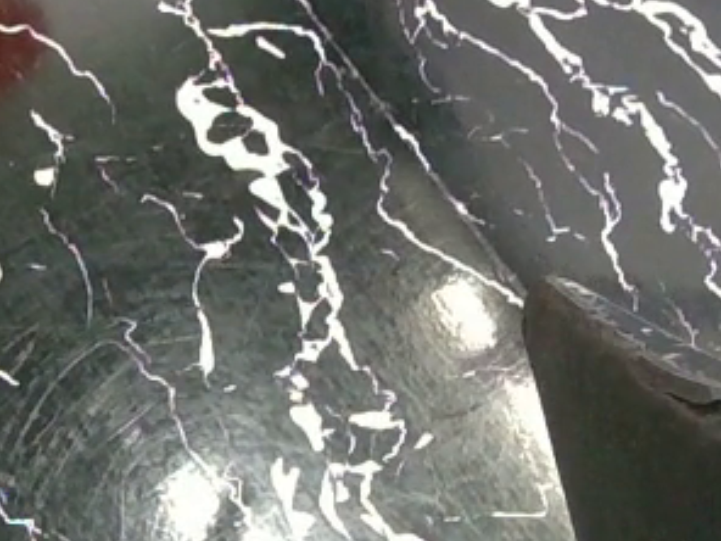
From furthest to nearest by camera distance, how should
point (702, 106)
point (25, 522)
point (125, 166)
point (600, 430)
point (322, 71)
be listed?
1. point (702, 106)
2. point (322, 71)
3. point (125, 166)
4. point (25, 522)
5. point (600, 430)

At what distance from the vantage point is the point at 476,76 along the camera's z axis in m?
0.346

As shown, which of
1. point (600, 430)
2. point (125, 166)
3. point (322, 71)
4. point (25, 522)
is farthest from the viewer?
point (322, 71)

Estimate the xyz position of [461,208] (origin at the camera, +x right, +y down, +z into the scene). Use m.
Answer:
(0.034, -0.022, 0.326)

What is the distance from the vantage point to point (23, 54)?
297 mm

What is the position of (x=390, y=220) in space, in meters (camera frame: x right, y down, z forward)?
(0.010, -0.017, 0.317)

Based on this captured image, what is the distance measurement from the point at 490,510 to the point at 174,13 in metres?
0.191

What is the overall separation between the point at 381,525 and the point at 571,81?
0.177 meters

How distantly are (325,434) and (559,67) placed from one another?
16.6cm

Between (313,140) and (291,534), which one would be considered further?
(313,140)

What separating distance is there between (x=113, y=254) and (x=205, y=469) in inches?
2.74

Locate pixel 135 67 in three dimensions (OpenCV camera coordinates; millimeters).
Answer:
(-75, -68, 308)

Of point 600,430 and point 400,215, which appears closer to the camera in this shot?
point 600,430

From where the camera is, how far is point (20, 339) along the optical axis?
0.884 feet

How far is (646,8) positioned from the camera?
380mm

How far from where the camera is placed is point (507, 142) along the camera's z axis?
340 mm

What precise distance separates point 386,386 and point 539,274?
6.9cm

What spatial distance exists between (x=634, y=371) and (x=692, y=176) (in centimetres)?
26.4

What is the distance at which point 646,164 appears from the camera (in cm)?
35.5

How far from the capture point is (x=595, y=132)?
1.158ft

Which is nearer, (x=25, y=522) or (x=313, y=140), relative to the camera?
(x=25, y=522)

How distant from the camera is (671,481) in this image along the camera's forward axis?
0.106 m

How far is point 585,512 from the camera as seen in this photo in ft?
0.435
